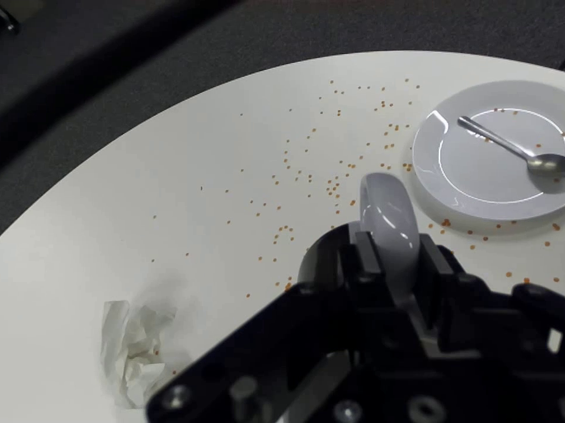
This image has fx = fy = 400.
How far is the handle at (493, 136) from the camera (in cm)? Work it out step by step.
Real span ≈ 9.6 cm
Edges: (458, 118), (532, 157)
Apparent span = √((532 - 458)² + (157 - 118)²) = 84 px
Depth = focal length × real span / apparent span = 400 × 9.6 / 84 = 45.7 cm
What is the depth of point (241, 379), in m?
0.086
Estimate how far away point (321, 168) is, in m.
0.526
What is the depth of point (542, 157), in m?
0.416
